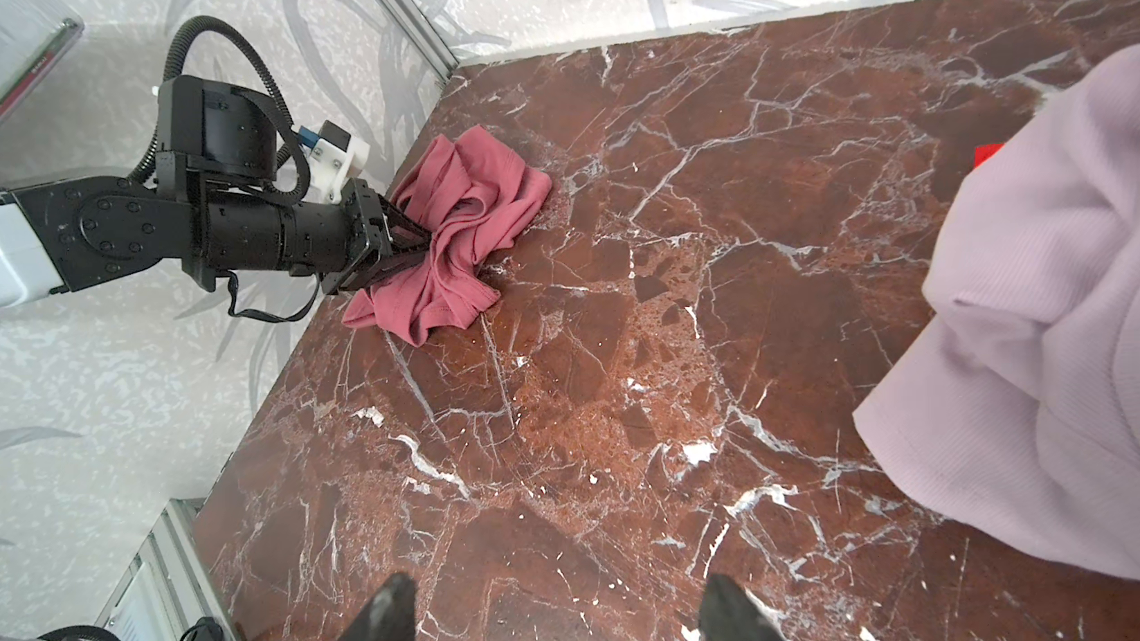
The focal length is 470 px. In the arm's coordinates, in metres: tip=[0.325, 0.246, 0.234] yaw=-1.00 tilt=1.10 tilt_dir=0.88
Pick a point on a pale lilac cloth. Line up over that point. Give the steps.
Pale lilac cloth: at (1046, 420)
Spot straight below the gripper: (752, 614)
Gap right in the picture ≈ 0.135 m
Gap up in the picture ≈ 0.058 m
Picture right, in the arm's axes = (cos(yaw), sin(yaw)) = (cos(-1.00), sin(-1.00)) = (0.540, -0.841)
Picture up, in the arm's axes = (-sin(yaw), cos(yaw)) = (0.841, 0.540)
Move = gap right * picture right + gap up * picture up = 0.135 * (0.540, -0.841) + 0.058 * (0.841, 0.540) = (0.122, -0.082) m
Target = tip + move = (0.325, 0.246) + (0.122, -0.082) = (0.447, 0.164) m
Length of the move = sqrt(0.122^2 + (-0.082)^2) = 0.147 m
Lined up already (within 0.02 m)? 0.147 >= 0.02, so no
